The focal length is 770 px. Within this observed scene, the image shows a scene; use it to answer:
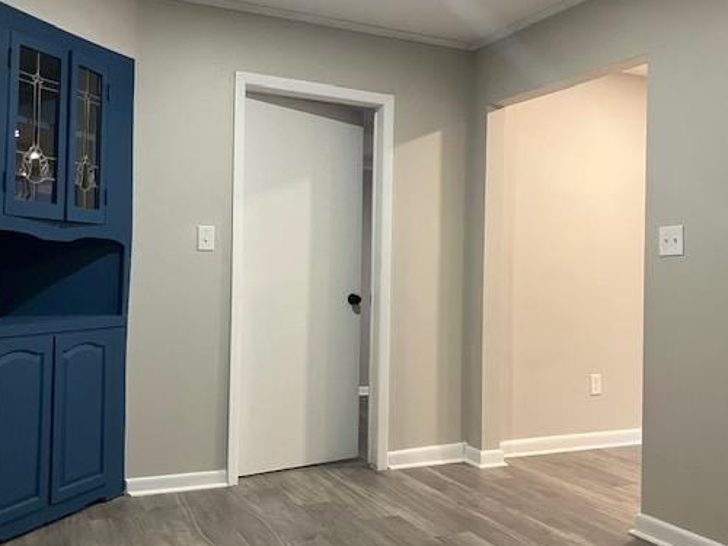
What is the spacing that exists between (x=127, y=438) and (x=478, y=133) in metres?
2.46

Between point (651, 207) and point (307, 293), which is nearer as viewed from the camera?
point (651, 207)

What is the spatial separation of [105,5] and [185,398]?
1823 mm

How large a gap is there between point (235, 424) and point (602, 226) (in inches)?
102

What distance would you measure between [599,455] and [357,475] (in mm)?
1537

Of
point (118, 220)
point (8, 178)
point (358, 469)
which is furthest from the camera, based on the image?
point (358, 469)

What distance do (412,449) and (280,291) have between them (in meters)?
1.13

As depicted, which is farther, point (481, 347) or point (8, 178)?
point (481, 347)

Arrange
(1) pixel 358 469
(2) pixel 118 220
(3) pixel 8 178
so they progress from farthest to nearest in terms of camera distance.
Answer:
(1) pixel 358 469 > (2) pixel 118 220 > (3) pixel 8 178

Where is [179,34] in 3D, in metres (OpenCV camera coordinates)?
(-0.88, -1.14, 3.71)

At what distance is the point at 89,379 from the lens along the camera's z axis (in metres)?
3.36

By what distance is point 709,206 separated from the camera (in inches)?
113

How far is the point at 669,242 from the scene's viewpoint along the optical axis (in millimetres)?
3053

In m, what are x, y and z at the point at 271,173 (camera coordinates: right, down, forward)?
(-0.48, -0.52, 4.07)

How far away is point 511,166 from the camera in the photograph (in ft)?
14.7

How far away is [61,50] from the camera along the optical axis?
10.5ft

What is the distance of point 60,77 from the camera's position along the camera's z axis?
320cm

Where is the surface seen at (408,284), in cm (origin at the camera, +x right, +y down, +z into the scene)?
(25, 6, 427)

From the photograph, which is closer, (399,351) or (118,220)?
(118,220)

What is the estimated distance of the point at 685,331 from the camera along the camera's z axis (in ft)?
9.79

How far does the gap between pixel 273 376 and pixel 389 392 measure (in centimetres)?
64

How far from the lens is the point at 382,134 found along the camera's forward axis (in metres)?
4.20

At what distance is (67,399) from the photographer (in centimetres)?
325
